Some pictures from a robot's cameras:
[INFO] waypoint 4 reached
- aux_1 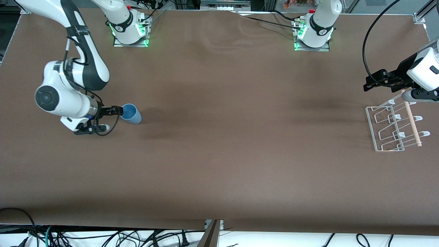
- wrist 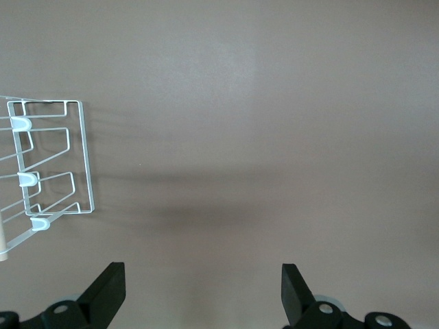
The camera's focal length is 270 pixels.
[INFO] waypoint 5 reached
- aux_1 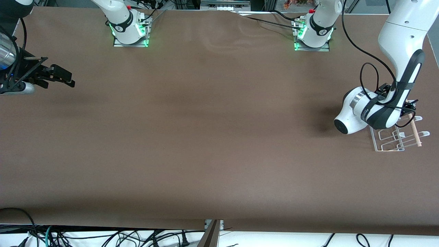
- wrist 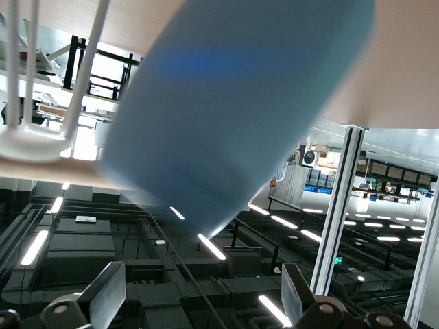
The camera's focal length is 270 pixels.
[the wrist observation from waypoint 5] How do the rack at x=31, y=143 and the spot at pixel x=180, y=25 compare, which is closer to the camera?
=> spot at pixel x=180, y=25
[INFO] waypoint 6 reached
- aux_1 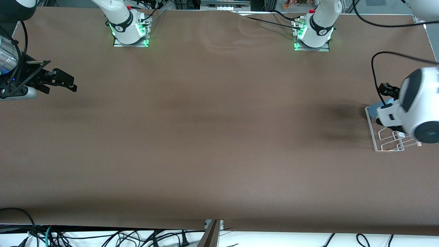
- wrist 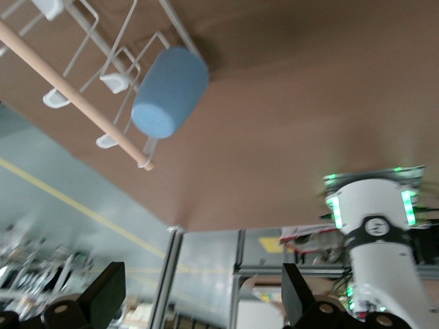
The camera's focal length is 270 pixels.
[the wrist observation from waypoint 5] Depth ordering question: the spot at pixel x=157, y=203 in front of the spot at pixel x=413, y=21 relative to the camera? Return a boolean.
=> true
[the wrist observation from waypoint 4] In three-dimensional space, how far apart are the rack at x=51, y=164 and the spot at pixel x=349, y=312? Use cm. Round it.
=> 74
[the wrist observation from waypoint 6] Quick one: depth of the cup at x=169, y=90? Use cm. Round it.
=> 30
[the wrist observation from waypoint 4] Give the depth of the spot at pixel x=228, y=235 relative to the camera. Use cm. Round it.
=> 57
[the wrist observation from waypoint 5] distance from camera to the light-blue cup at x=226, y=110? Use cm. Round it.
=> 11
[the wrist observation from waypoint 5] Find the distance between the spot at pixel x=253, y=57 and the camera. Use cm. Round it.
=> 11
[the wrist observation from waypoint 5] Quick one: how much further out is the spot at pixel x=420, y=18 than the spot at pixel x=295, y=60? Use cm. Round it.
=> 9
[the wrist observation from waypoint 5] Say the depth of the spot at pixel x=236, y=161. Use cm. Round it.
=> 12
